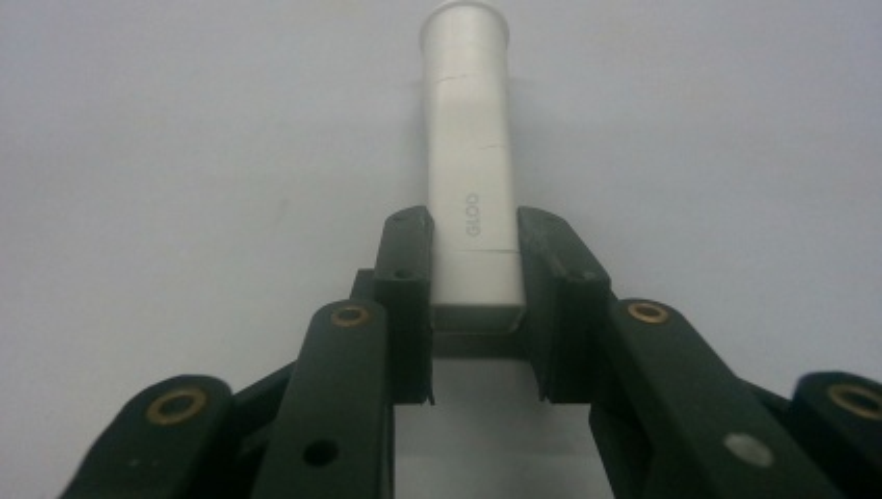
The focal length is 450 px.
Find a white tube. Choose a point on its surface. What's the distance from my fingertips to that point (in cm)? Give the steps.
Where the fingertips would meet: pixel (476, 275), depth ~ 11.2 cm
White tube: pixel (475, 256), depth ~ 8.4 cm
Ahead = object depth - fingertip depth = 8.4 - 11.2 = -2.8 cm
Right of the fingertips ~ -0.2 cm
Down from the fingertips ~ -0.5 cm
Distance = sqrt(ahead**2 + right**2 + down**2) = sqrt((-2.8)**2 + (-0.2)**2 + (-0.5)**2) = 2.9 cm
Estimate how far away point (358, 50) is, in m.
0.156
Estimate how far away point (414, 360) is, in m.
0.073
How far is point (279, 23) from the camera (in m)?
0.166
